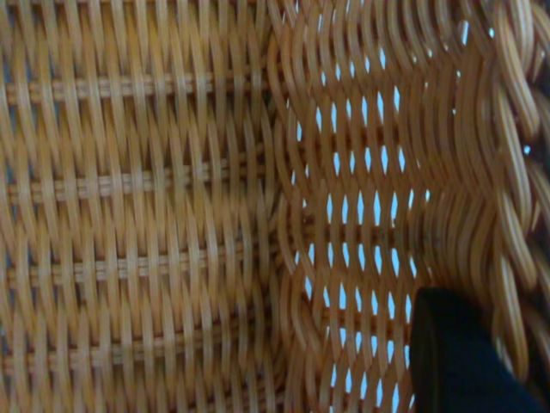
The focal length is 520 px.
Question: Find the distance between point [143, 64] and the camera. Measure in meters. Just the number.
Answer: 0.185

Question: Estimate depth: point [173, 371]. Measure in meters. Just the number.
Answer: 0.200

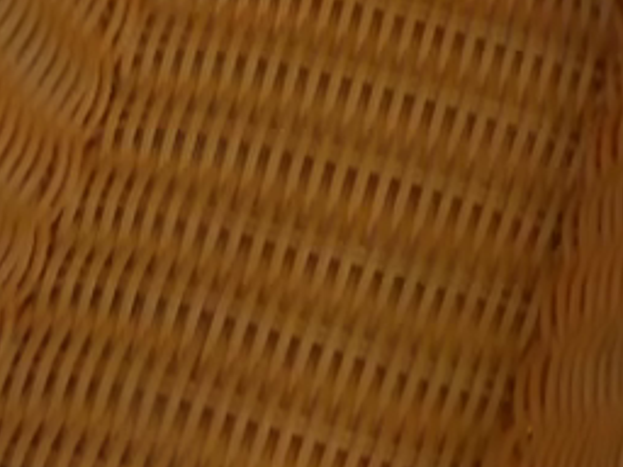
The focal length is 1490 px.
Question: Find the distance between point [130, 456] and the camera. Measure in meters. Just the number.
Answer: 0.363

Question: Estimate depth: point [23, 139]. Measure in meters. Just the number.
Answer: 0.363

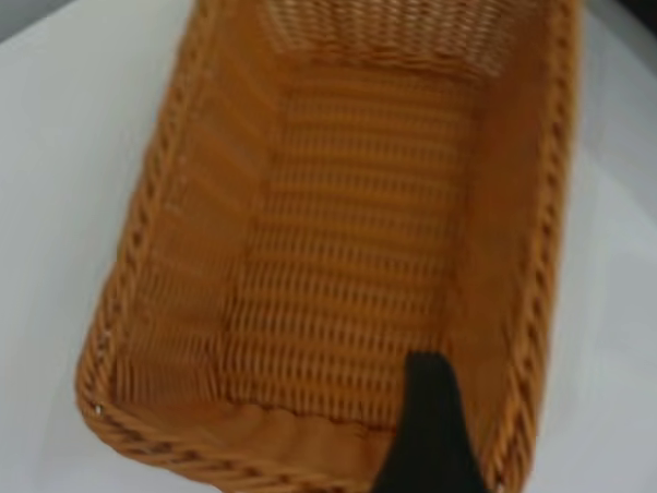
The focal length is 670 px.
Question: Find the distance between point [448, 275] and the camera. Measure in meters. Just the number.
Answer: 0.391

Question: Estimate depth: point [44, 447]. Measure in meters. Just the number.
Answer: 0.409

